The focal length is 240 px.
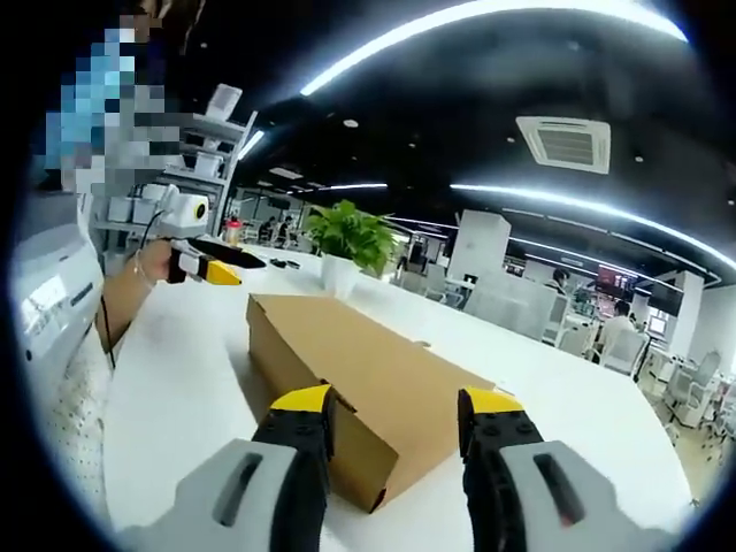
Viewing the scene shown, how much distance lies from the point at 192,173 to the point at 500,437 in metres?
2.68

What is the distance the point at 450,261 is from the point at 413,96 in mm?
3796

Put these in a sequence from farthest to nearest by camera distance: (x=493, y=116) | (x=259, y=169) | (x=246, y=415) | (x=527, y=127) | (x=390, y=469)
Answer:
(x=259, y=169)
(x=493, y=116)
(x=527, y=127)
(x=246, y=415)
(x=390, y=469)

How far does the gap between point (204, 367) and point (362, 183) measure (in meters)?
5.58

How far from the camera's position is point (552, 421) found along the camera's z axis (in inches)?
11.29

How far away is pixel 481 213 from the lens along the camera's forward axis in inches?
206.78

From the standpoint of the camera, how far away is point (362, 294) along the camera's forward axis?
0.97m

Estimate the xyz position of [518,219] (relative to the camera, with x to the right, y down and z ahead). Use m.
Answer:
(2.992, -1.412, 4.845)

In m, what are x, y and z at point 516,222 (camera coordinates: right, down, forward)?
(3.067, -1.378, 5.038)

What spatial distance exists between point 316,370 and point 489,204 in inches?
209.25

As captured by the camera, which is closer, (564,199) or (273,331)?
(273,331)

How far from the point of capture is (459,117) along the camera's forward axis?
2.22 m

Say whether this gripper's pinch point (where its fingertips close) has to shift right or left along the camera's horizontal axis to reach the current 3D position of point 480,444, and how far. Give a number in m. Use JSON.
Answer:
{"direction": "right", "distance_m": 0.020}

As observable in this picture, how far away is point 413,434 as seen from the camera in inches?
4.82

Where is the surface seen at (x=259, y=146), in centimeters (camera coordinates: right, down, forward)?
(-274.4, -287.4, 406.4)

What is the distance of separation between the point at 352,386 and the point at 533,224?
592.9 centimetres

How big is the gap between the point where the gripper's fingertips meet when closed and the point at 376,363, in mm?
87

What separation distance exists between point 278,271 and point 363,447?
0.96 meters

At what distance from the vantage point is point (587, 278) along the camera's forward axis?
4244 millimetres

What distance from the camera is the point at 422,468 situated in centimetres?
15.4

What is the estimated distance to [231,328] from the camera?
1.196 feet

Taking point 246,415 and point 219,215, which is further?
point 219,215

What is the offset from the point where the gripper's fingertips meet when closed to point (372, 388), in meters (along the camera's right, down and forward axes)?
(-0.023, 0.024, 0.039)

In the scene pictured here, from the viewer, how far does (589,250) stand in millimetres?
4201

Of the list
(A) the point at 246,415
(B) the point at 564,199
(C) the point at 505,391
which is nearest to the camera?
(A) the point at 246,415

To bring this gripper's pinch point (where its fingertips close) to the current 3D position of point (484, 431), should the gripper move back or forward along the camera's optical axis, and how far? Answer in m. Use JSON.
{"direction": "back", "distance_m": 0.059}
